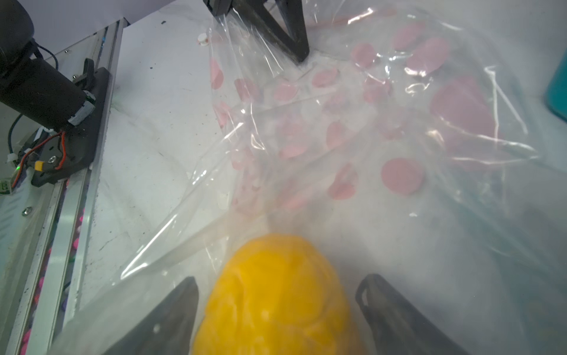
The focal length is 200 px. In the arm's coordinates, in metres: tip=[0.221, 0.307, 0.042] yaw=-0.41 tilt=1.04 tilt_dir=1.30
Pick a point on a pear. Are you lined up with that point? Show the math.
Pear: at (276, 295)
Where the gripper would land if lowered vertically: (281, 287)
Offset right in the image ≈ 0.002 m
Offset up in the image ≈ -0.005 m
Image right, in the arm's axes = (cos(yaw), sin(yaw)) = (cos(-0.41), sin(-0.41)) = (0.917, -0.399)
Image up, in the arm's axes = (-sin(yaw), cos(yaw)) = (0.399, 0.917)
Move = offset right × image right + offset up × image up = 0.002 × (0.917, -0.399) + (-0.005) × (0.399, 0.917) = (0.000, -0.005) m
New position = tip + move = (0.221, 0.307) + (0.000, -0.005) = (0.221, 0.302) m
Length of the move = √(0.000² + (-0.005)²) = 0.005 m
Lined up (within 0.02 m)? 0.005 < 0.02, so yes
